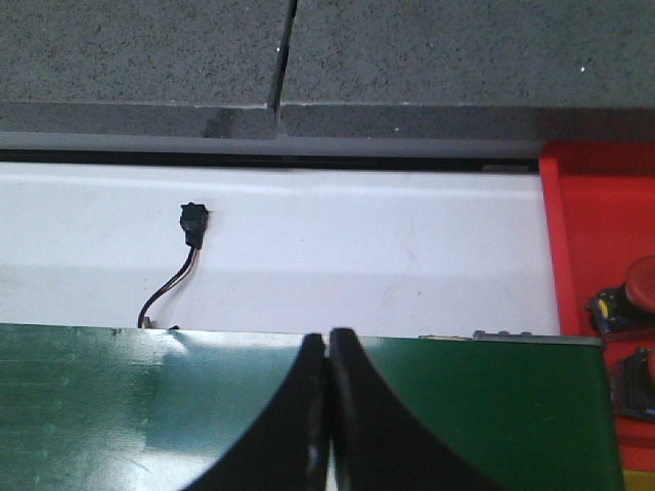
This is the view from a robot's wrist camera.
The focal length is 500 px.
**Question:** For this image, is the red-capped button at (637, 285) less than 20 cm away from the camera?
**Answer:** No

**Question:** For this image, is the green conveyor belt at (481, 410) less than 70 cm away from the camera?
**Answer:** Yes

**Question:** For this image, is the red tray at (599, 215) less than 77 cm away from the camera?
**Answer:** Yes

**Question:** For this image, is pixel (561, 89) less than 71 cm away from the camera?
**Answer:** Yes

